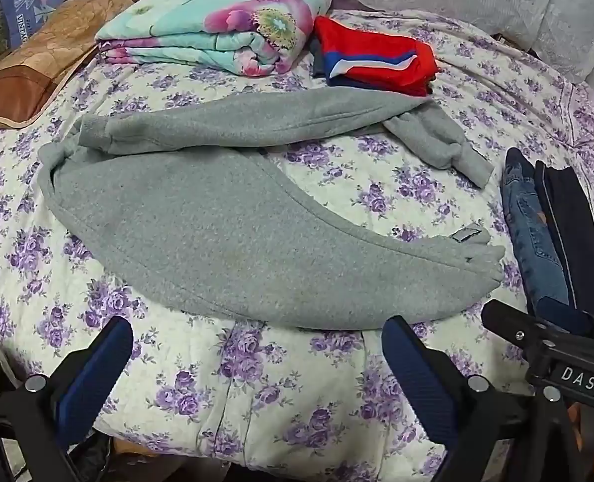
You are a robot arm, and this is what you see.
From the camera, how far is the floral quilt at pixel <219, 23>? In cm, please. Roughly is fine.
41 cm
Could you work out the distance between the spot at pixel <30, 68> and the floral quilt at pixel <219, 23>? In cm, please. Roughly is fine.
41 cm
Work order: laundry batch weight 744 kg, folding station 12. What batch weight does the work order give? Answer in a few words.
744 kg
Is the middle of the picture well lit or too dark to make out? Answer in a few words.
Well lit
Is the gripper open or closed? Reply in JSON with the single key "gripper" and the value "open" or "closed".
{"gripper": "open"}
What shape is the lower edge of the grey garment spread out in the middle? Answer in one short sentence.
Its lower edge is a long, rounded curve.
